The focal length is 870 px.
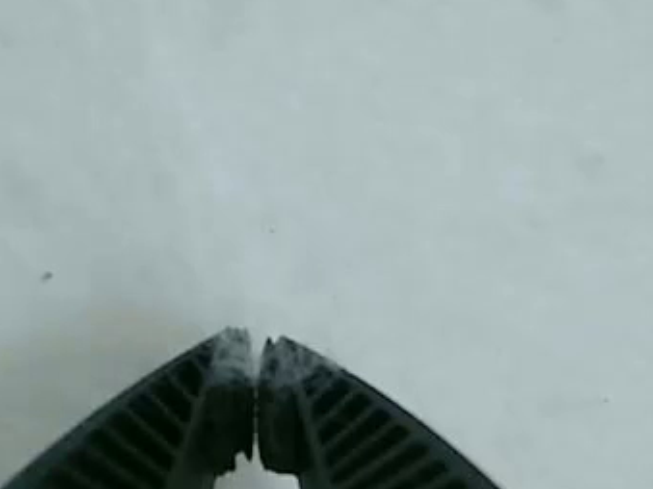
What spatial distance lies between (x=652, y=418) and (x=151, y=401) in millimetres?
104

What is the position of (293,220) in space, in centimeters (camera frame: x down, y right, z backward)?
(-0.5, -0.6, -16.4)

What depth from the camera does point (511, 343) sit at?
16.9cm

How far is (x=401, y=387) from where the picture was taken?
0.17 metres

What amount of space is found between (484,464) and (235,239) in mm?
64

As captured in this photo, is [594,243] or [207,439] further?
[594,243]

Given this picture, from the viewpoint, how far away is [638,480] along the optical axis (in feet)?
0.56

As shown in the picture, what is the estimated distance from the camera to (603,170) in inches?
6.87

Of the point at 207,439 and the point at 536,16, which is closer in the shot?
the point at 207,439

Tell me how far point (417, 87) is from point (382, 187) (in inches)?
0.81

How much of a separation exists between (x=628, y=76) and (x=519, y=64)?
0.02 meters

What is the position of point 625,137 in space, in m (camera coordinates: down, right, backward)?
(-0.021, 0.059, -0.176)

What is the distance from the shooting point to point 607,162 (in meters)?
0.17

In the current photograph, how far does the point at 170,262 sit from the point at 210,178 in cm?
1.7

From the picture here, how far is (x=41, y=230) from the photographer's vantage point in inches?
6.14

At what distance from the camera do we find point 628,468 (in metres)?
0.17

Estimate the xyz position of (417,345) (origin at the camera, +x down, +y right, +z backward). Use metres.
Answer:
(0.019, 0.017, -0.166)

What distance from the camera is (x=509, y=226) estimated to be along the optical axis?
0.559ft

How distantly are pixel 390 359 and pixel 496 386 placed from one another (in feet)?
0.07

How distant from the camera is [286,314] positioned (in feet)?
0.53
